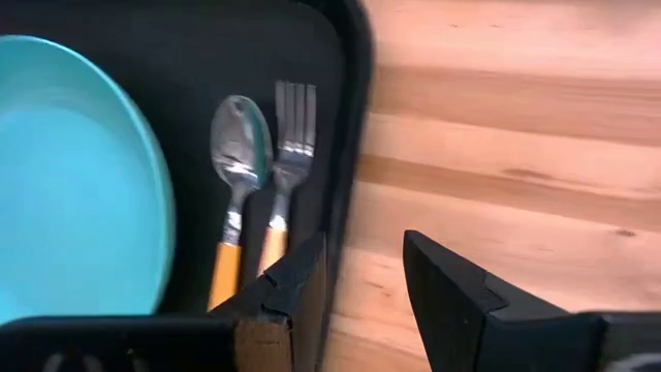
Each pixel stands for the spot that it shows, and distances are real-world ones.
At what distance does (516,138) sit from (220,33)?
204 mm

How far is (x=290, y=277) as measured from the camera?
7.1 centimetres

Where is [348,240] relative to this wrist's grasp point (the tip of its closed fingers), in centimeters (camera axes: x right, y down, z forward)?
(-0.3, 1.7, 11.0)

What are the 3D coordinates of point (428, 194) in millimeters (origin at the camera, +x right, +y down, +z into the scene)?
(56, 5, 207)

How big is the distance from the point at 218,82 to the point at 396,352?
0.714ft

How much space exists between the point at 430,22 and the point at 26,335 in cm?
22.0

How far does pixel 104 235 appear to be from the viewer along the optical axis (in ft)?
0.842

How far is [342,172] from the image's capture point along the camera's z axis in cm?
19.8

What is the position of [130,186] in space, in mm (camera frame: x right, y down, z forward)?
(-153, 0, 247)

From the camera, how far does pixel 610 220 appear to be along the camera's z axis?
0.607 feet

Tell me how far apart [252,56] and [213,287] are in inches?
6.44

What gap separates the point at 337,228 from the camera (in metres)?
0.199

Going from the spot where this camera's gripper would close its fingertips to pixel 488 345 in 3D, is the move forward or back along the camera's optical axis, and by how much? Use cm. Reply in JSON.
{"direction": "back", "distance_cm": 5.1}

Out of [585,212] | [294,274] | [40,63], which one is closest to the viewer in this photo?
[294,274]

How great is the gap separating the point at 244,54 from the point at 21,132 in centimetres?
20.1

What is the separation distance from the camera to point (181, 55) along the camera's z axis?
238 millimetres

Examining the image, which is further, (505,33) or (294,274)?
(505,33)

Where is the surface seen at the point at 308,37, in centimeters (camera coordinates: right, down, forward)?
(-1.9, -9.6, 21.7)

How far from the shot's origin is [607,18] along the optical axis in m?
0.180

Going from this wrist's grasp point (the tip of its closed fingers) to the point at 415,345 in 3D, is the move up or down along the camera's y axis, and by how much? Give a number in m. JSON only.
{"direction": "down", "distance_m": 0.083}

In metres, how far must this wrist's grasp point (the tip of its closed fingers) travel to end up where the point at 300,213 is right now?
0.120

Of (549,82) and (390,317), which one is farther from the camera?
(390,317)

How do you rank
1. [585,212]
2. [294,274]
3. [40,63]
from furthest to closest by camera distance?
[40,63] → [585,212] → [294,274]

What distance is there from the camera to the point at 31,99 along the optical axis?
259 mm

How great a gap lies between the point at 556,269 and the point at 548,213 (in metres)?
0.033

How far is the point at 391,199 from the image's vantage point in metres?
0.212

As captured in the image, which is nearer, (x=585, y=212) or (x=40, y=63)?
(x=585, y=212)
